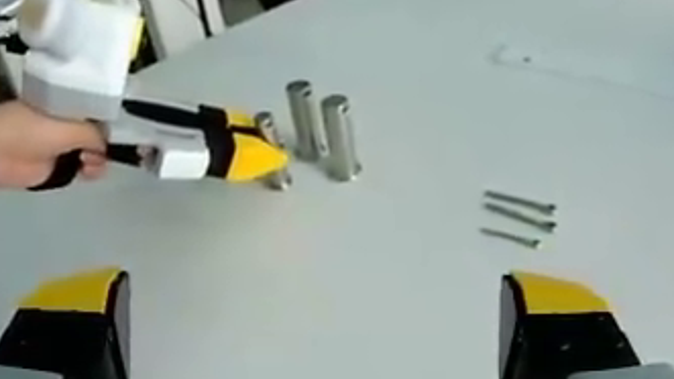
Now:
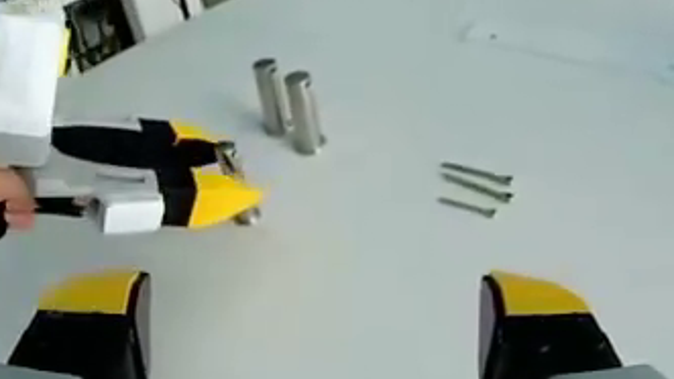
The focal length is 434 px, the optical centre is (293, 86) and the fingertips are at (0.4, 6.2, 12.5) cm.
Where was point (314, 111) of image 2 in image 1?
[350, 137]
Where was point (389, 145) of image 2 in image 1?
[427, 171]
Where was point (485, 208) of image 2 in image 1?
[529, 239]
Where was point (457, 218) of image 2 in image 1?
[499, 249]
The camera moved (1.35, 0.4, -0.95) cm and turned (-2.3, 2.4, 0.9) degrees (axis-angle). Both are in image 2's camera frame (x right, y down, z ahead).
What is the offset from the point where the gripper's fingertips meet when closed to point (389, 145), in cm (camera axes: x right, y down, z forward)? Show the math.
Match in image 1: (427, 171)
Lens distortion: too large to triangulate
Depth by eye ≈ 33.1 cm
Right of the camera ≈ 7.5 cm
Down from the camera ≈ 4.6 cm
From the fingertips = (right, down, depth) − fingertips = (7.5, 4.6, 33.1) − (0.4, 6.2, 12.5) = (7.1, -1.6, 20.6) cm
If I closed now, would that point be between the fingertips? no
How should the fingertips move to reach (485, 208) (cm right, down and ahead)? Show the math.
Match in image 1: (529, 239)
Lens distortion: too large to triangulate
Depth by eye ≈ 25.2 cm
Right of the camera ≈ 12.4 cm
Down from the camera ≈ 7.9 cm
From the fingertips = (right, down, depth) − fingertips = (12.4, 7.9, 25.2) − (0.4, 6.2, 12.5) = (12.0, 1.7, 12.7) cm
If I closed now, would that point be between the fingertips? no
